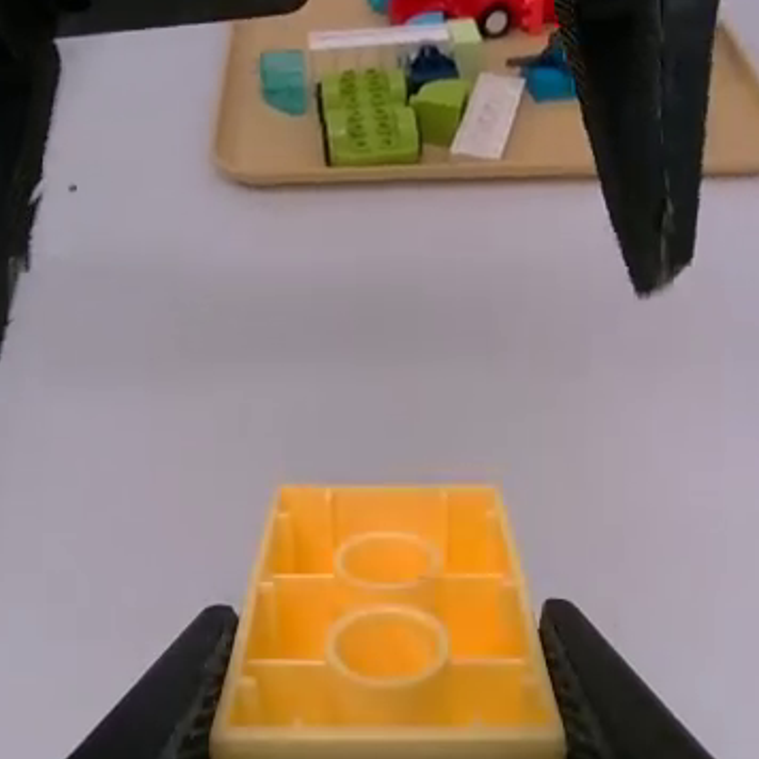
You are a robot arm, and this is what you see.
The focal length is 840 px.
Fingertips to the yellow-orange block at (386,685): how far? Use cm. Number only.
1.3
